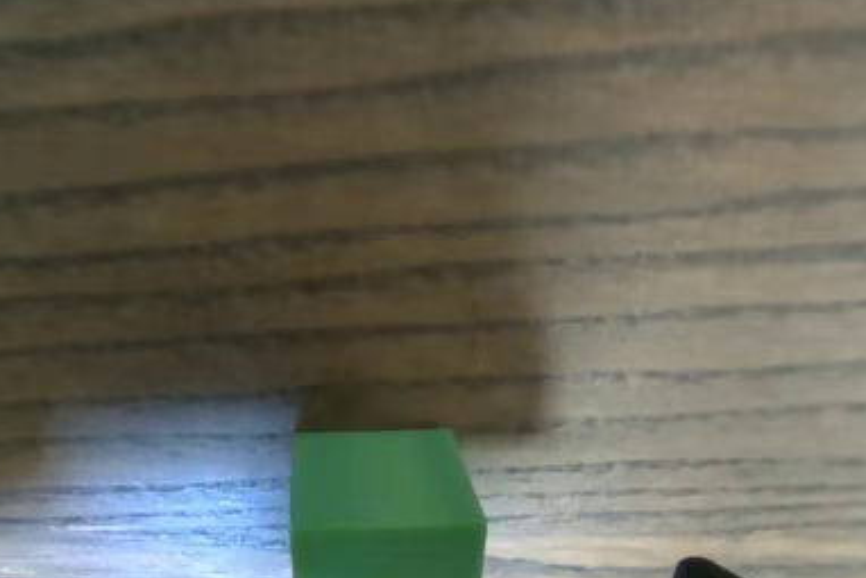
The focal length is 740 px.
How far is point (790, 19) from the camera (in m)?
0.104
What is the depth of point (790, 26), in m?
0.104
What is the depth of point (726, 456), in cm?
13.1
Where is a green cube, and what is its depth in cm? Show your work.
Location: (388, 527)
Edge pixels: (293, 555), (484, 548)
Size in the image = √((484 − 293)² + (555 − 548)²) = 191 px
True size ≈ 2.5 cm
Depth = focal length × true size / size in the image = 740 × 2.5 / 191 = 9.7 cm
